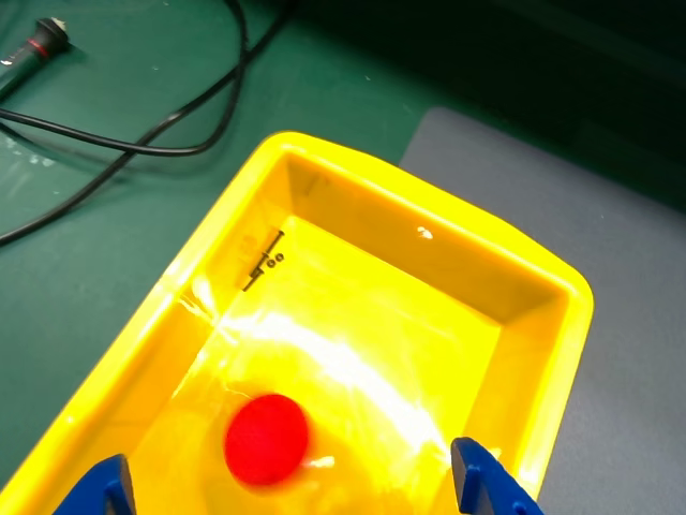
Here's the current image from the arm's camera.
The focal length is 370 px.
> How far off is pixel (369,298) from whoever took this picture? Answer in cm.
21.0
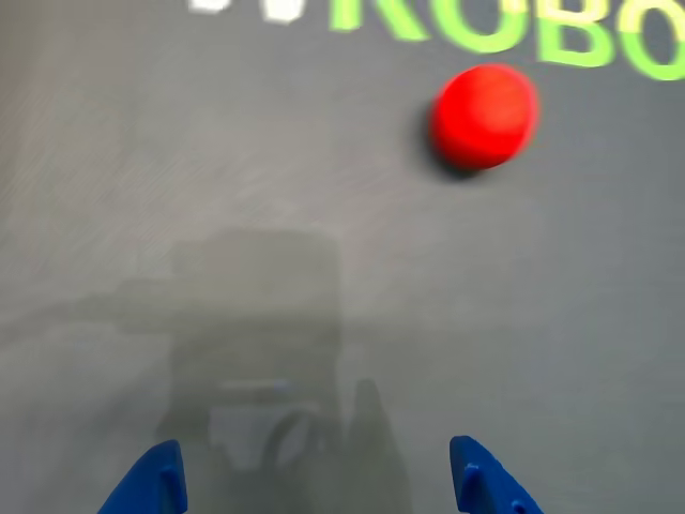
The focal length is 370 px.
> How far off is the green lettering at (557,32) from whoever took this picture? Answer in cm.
16.0
